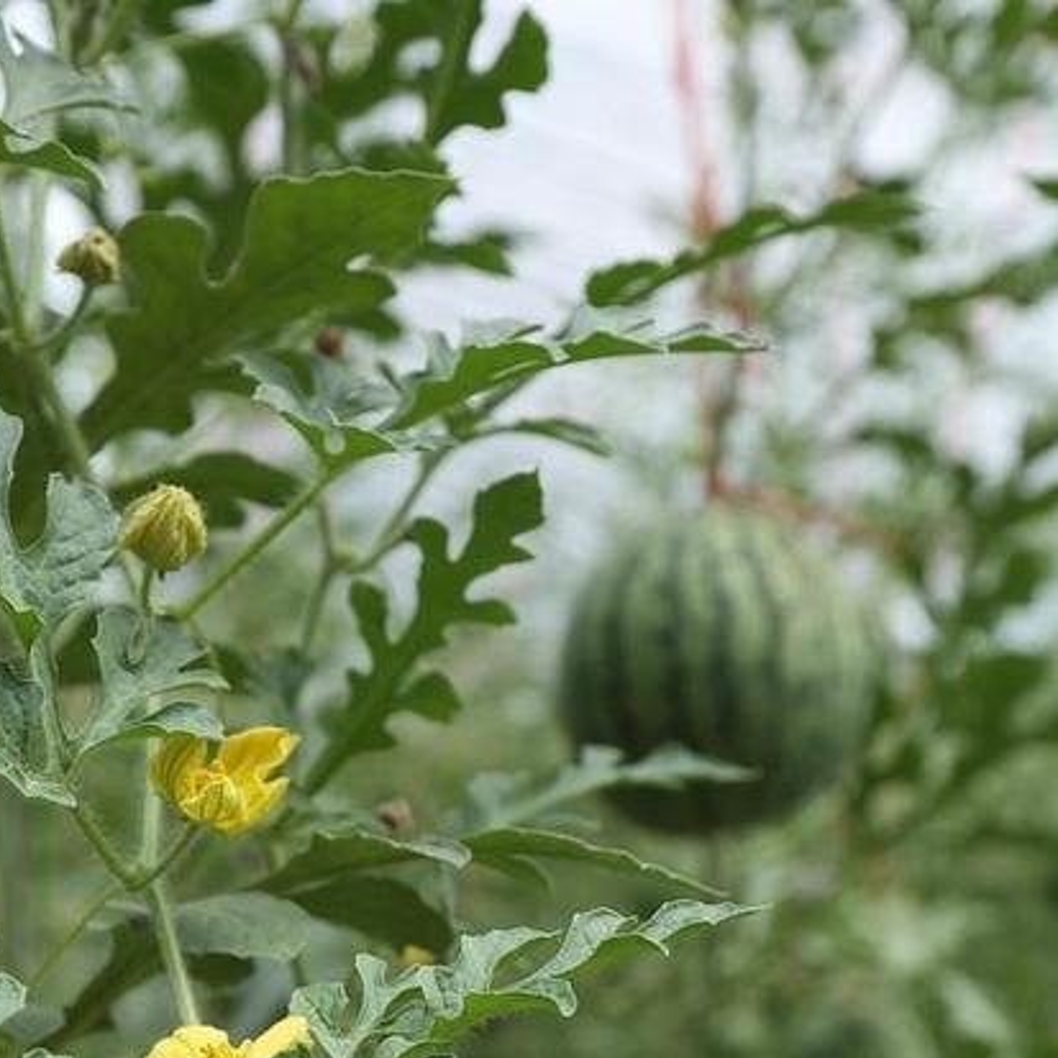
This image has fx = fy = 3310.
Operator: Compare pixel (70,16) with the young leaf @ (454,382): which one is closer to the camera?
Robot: In this photo, of pixel (70,16) and the young leaf @ (454,382), the one closer to the camera is the young leaf @ (454,382).
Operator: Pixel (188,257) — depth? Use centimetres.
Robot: The z-distance from the camera to pixel (188,257) is 68.8 centimetres.
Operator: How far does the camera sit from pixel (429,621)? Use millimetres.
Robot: The z-distance from the camera to pixel (429,621) is 727 millimetres.
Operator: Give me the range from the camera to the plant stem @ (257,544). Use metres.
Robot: Seen from the camera, the plant stem @ (257,544) lies at a depth of 0.642 metres.
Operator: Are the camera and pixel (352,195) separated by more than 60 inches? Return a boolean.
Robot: false
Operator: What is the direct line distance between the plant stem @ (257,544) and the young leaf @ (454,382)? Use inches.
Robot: The Euclidean distance from the plant stem @ (257,544) to the young leaf @ (454,382) measures 1.9 inches.
